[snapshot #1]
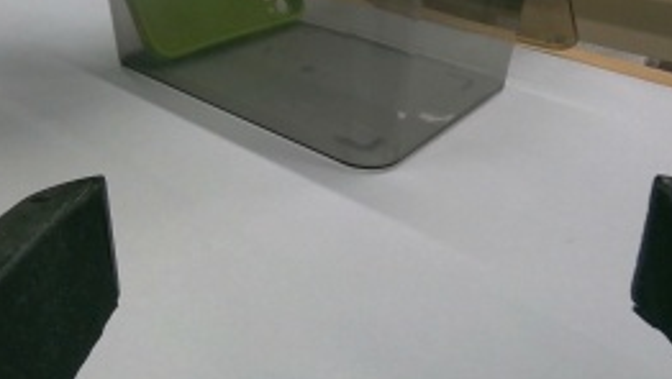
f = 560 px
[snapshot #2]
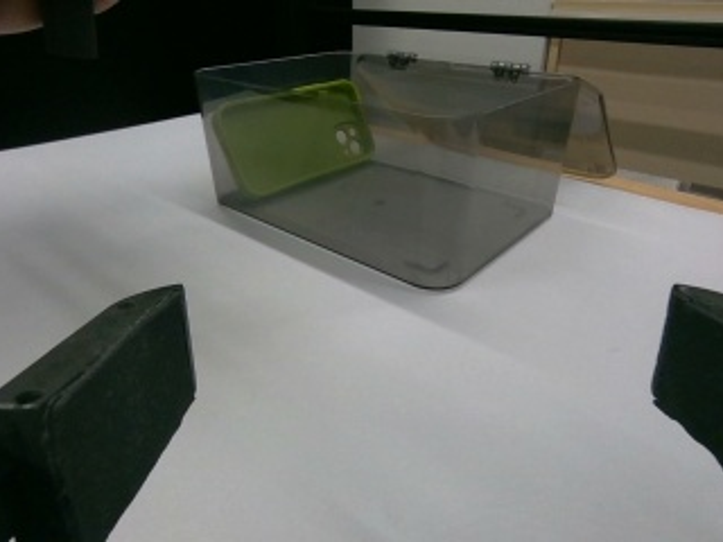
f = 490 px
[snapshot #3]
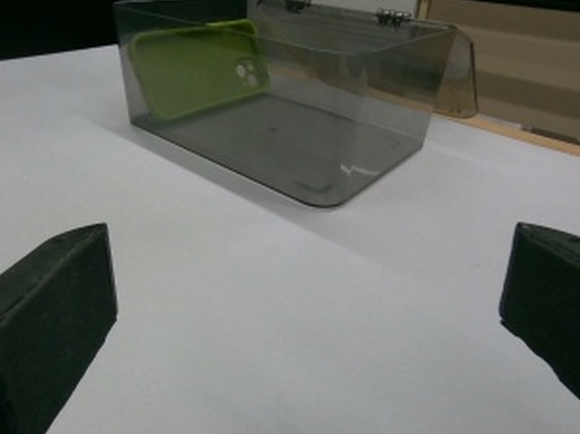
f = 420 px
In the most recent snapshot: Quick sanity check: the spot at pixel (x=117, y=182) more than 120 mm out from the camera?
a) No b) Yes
b
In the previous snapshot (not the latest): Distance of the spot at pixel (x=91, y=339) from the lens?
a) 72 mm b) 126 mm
a
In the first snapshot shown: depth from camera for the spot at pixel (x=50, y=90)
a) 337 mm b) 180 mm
a
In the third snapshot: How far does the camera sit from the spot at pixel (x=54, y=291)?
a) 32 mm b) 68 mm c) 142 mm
b
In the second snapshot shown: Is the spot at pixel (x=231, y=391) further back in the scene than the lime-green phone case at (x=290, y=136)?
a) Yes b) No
b
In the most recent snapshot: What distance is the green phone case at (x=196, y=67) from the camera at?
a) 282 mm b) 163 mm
a
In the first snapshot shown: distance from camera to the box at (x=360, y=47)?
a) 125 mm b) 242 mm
b
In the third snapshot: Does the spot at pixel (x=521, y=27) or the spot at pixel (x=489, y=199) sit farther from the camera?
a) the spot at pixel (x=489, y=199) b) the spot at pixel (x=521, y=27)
b
